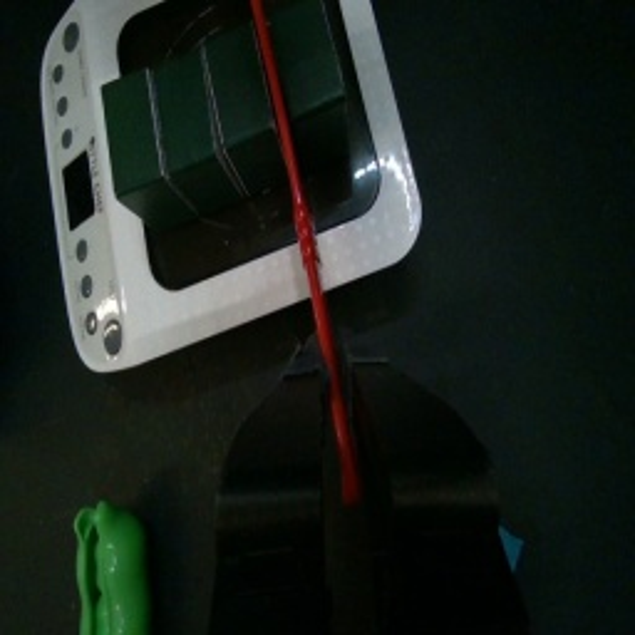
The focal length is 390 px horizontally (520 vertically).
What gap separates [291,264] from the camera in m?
0.18

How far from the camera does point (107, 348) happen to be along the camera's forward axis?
19.1cm

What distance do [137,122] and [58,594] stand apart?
0.19m

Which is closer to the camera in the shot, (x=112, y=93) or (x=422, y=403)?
(x=422, y=403)

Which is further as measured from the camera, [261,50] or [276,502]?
[261,50]

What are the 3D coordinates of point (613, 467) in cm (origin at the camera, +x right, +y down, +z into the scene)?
(13.4, 5.0, 17.4)

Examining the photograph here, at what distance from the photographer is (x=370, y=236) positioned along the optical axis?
0.571 feet

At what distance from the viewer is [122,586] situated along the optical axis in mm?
184

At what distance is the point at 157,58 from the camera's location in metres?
0.20

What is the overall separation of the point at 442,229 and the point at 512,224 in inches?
1.33

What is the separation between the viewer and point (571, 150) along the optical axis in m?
0.19

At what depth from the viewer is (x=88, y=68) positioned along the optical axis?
0.673 ft

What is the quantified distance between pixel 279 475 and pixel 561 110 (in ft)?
0.68

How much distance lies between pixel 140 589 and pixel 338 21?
228mm

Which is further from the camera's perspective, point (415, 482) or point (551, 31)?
point (551, 31)

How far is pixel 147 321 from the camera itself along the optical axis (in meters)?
0.19

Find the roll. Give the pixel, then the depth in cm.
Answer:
[219,112], 14.8 cm

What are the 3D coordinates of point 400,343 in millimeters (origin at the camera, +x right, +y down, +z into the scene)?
(42, 9, 194)
